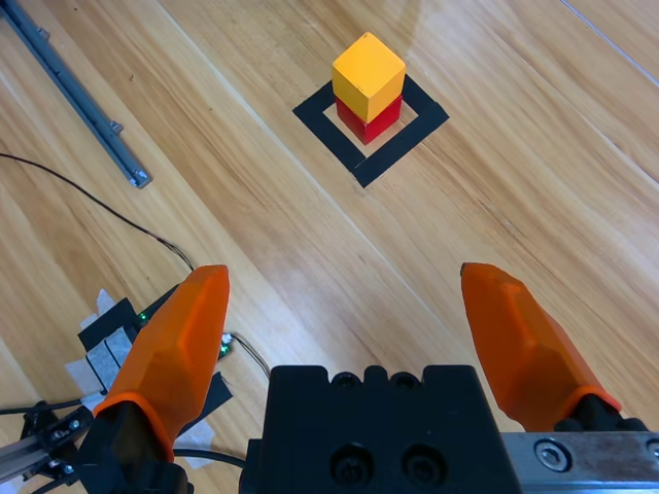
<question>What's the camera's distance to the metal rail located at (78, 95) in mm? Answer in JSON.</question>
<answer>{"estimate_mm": 384}</answer>
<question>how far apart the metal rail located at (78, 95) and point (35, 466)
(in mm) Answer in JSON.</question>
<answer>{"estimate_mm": 329}</answer>
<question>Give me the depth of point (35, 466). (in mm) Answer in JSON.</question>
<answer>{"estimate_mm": 318}</answer>
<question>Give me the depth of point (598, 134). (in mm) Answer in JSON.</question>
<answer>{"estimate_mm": 352}</answer>
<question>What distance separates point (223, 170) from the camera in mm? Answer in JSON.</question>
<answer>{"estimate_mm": 375}</answer>
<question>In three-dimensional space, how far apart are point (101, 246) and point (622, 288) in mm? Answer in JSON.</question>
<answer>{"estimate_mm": 460}</answer>
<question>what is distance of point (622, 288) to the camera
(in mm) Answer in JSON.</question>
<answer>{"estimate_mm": 332}</answer>
